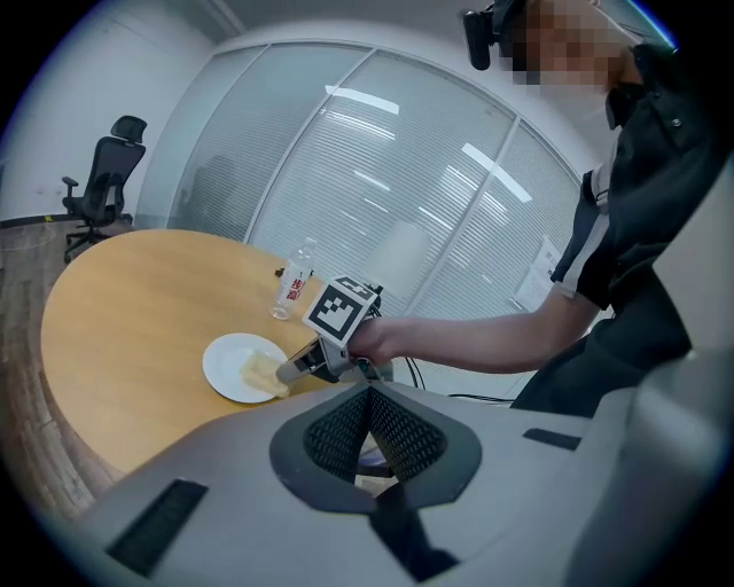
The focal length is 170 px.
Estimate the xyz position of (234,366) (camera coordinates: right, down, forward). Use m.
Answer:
(-0.227, 0.124, 0.238)

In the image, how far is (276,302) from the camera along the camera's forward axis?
412 mm

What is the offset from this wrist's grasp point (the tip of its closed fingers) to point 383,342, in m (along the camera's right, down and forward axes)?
(0.013, 0.014, 0.122)

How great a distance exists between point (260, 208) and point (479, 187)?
4.341 ft

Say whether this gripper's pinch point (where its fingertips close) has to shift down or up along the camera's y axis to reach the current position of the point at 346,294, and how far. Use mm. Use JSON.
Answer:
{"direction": "up", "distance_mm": 53}

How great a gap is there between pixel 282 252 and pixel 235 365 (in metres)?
0.86

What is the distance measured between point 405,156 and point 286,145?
73.8 centimetres

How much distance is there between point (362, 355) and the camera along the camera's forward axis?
0.787 ft

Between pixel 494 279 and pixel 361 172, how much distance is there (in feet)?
3.30

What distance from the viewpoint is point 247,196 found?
2.966 ft

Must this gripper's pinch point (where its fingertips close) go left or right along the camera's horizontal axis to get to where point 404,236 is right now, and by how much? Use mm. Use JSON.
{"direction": "right", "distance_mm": 82}

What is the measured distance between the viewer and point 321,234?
0.94m

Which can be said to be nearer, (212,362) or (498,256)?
(212,362)

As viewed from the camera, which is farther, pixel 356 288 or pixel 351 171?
pixel 351 171

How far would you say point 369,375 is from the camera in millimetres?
243

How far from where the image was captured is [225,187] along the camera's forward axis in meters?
0.90

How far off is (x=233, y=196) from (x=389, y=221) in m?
1.07

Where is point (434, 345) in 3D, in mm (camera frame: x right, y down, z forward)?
(90, 71, 222)

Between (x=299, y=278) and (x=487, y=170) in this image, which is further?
(x=487, y=170)

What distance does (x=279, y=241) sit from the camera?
0.95m

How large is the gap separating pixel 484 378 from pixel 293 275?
4.673 ft

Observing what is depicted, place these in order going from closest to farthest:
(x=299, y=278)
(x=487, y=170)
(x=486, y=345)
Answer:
1. (x=486, y=345)
2. (x=299, y=278)
3. (x=487, y=170)

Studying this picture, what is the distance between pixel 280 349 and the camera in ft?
1.12

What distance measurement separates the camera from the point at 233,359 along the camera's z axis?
247mm

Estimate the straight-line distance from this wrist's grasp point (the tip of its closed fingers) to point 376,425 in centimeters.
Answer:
3.4

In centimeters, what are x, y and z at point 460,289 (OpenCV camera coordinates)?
(54.5, -2.4, 94.8)

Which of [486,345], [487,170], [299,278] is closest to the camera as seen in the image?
[486,345]
